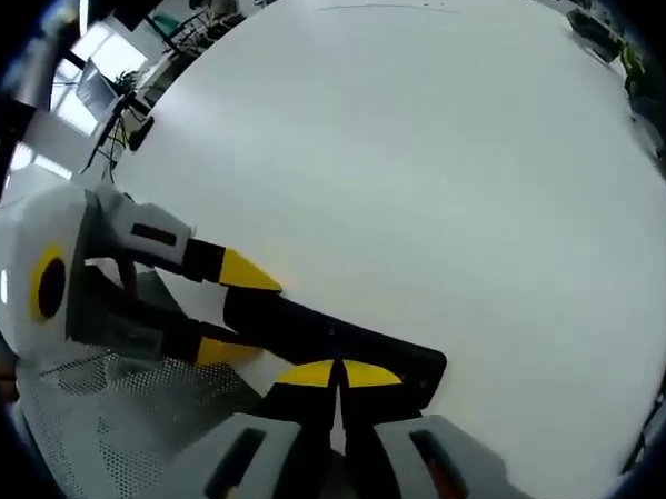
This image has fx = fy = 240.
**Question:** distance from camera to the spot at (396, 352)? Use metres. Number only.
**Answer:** 0.118

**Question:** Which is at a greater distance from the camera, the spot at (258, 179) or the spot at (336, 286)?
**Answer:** spot at (258, 179)

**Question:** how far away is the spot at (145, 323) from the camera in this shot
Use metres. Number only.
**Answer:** 0.095

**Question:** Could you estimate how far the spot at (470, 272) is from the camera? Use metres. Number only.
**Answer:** 0.127

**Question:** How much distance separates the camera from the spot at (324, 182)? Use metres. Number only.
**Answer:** 0.177

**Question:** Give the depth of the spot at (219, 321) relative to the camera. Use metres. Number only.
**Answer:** 0.169

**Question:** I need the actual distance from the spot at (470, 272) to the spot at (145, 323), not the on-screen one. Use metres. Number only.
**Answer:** 0.196

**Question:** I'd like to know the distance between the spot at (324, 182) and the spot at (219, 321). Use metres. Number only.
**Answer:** 0.140

